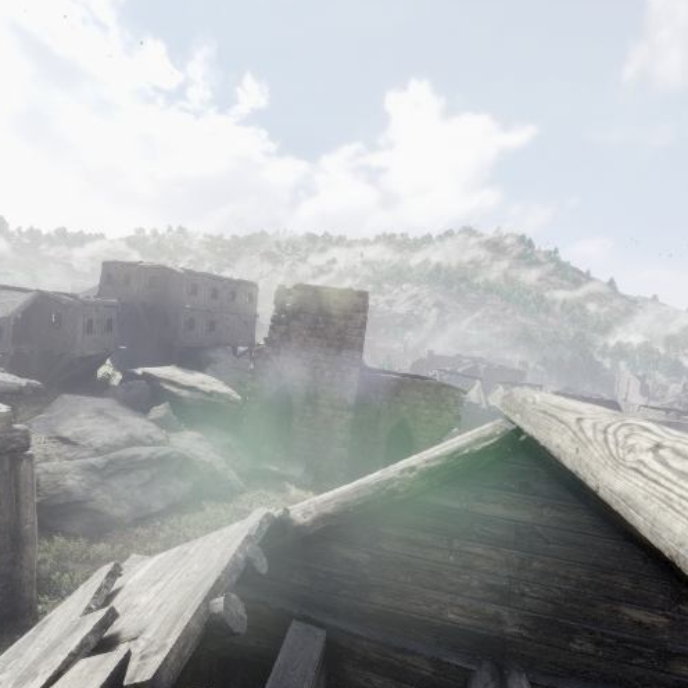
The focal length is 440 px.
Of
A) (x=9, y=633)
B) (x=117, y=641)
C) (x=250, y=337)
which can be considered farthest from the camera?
(x=250, y=337)

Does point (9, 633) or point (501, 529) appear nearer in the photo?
point (501, 529)

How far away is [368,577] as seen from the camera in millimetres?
5165

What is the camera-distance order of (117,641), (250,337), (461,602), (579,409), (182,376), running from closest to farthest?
(579,409), (117,641), (461,602), (182,376), (250,337)

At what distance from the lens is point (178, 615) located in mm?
3241

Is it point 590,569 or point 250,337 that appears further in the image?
point 250,337

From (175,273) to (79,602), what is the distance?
106ft

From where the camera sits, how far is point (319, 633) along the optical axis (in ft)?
16.0

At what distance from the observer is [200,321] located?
3538 cm

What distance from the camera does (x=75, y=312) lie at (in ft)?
77.1

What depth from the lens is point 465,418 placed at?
48.1 m

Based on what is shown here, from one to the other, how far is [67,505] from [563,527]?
1401 cm

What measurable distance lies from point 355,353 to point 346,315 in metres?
2.12

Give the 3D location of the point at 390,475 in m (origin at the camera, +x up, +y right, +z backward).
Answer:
(-1.46, 0.50, -5.07)

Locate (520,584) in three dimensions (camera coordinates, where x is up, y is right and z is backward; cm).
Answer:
(-256, 186, -497)

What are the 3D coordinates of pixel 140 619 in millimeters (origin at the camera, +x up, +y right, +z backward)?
(-2329, -1731, -3741)

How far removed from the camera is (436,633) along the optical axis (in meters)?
5.06

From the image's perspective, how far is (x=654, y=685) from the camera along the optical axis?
4807 mm

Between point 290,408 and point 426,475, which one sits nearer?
point 426,475

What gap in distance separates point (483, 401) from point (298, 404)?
99.3 ft

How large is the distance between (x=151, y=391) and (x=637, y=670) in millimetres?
24062

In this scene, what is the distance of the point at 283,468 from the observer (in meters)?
23.3

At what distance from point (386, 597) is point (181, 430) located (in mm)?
18271
